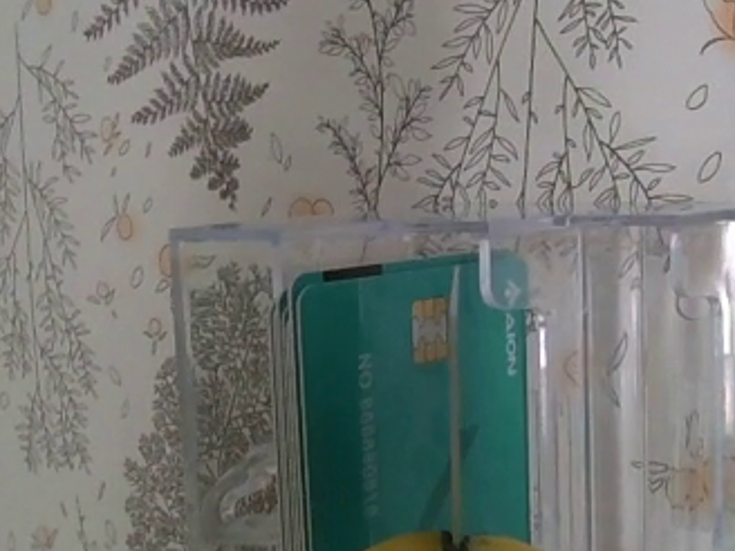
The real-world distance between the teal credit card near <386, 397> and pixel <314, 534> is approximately 2.4 cm.
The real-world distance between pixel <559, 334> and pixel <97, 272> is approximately 17.8 cm.
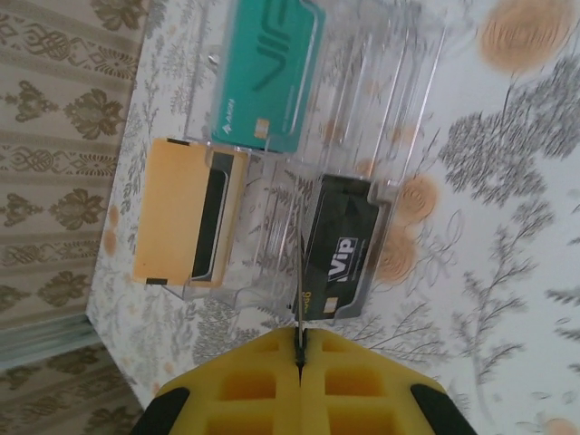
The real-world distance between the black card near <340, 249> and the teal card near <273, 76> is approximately 11.1 cm.
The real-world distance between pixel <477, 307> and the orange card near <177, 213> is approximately 18.6 cm.
